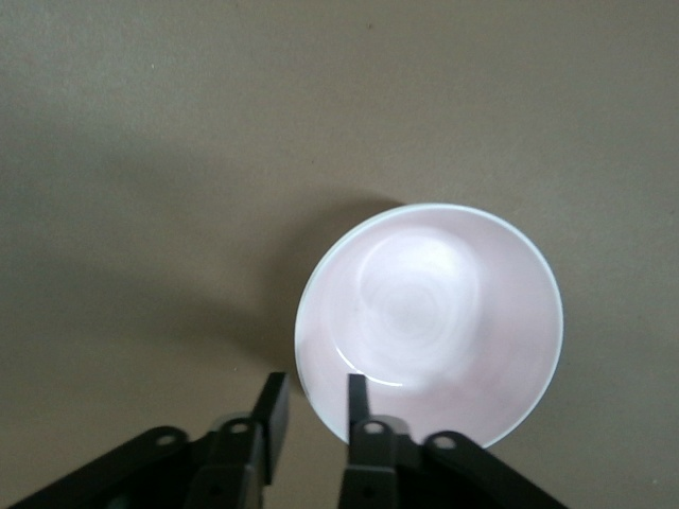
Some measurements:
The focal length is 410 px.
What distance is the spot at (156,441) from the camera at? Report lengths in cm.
Approx. 11.0 cm.
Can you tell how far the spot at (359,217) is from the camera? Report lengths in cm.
Approx. 21.2 cm.
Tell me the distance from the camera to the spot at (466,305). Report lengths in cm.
Approx. 21.1 cm.
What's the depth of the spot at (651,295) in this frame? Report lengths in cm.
Approx. 23.3 cm.
